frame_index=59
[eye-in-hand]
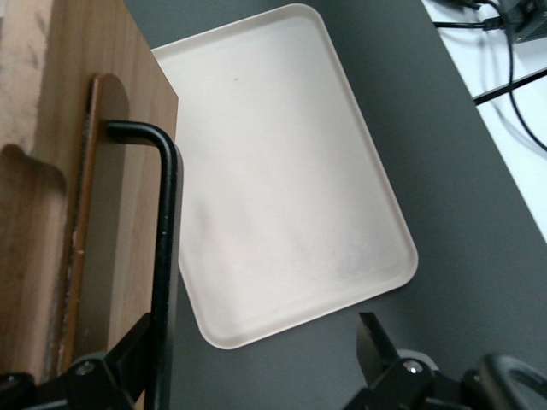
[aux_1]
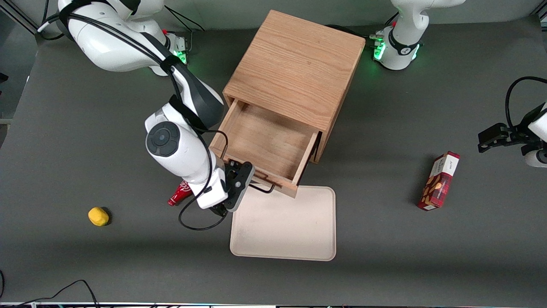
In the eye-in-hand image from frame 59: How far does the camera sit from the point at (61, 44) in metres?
0.124m

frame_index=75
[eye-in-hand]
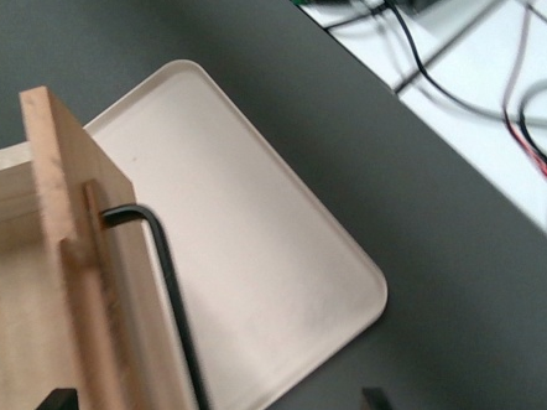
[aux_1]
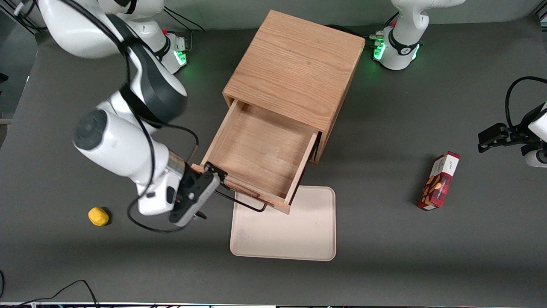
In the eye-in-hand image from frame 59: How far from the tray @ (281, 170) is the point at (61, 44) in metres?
0.296m

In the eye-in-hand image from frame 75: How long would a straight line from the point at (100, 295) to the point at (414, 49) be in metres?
0.502m

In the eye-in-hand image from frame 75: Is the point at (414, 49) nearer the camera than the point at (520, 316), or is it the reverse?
the point at (520, 316)

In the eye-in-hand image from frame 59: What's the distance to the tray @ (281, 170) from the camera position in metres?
0.407m

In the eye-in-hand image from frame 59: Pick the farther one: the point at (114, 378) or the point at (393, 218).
the point at (393, 218)

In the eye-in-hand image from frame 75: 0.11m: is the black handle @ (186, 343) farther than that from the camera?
yep

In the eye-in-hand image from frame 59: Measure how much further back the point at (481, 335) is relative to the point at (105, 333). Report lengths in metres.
0.233m

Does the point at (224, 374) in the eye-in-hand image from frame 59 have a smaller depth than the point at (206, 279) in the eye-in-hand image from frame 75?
yep

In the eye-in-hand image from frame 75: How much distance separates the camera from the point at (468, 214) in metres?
0.521m

